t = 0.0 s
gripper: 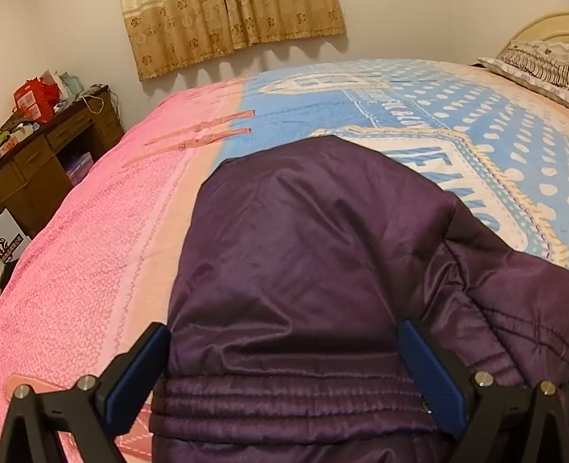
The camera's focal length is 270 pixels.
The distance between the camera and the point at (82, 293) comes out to 236 mm.
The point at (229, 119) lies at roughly 515 mm from the camera.
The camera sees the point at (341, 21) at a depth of 1278 mm.
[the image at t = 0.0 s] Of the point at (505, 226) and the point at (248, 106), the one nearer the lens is the point at (505, 226).
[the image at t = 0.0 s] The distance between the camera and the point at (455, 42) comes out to 1280 mm.
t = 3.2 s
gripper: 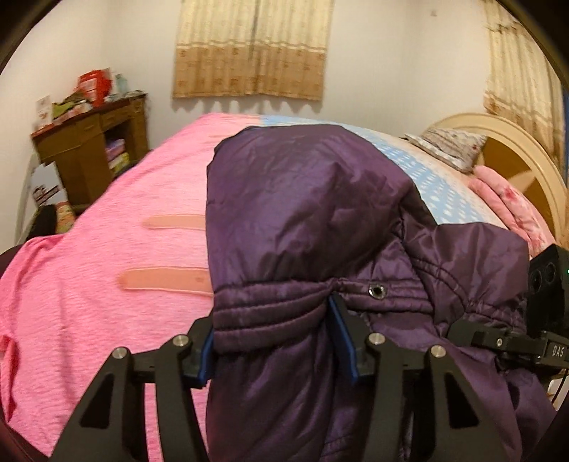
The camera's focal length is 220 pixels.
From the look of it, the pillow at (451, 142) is 1016 mm from the camera.
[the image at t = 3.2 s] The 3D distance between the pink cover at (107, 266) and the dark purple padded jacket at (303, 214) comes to 240 mm.
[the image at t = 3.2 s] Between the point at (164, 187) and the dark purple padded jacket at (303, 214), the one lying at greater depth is the point at (164, 187).
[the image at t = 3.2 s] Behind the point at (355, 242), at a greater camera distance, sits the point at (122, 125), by 1156 mm.
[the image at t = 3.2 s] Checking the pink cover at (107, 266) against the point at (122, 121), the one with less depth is the pink cover at (107, 266).
